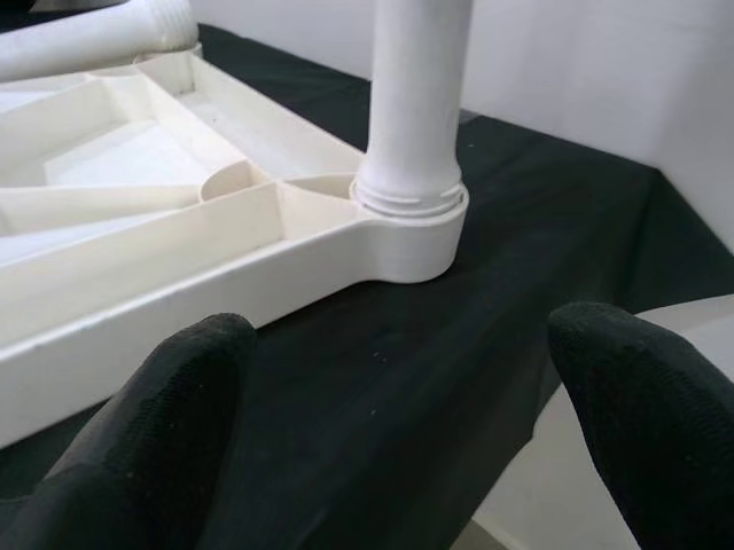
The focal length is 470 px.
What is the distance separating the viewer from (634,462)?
0.072m

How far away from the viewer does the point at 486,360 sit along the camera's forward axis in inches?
8.65

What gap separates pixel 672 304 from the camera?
1.214ft

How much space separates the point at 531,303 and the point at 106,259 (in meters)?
0.205

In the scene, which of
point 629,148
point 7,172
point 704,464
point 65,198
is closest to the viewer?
point 704,464

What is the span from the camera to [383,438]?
17.7cm

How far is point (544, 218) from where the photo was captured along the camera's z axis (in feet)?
0.964

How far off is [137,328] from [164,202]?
0.281 ft

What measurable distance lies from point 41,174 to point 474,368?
308mm

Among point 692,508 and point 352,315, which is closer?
point 692,508

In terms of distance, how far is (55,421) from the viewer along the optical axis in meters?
0.171

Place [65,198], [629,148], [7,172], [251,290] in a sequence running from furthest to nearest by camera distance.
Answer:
[629,148] → [7,172] → [65,198] → [251,290]

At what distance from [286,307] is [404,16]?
0.128m

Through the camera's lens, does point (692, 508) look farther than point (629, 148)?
No

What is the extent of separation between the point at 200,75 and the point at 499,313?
1.175 feet

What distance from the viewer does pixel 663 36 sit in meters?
0.319

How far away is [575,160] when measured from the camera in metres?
0.358

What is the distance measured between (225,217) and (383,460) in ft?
0.450

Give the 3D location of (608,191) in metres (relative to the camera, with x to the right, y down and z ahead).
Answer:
(0.165, -0.056, 0.328)

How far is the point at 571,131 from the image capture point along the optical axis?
1.267 feet

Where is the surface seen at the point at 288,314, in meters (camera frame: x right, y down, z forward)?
(-0.039, 0.020, 0.216)

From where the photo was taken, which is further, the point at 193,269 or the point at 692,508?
the point at 193,269

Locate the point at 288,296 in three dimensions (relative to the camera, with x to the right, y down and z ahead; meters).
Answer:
(-0.038, 0.011, 0.210)
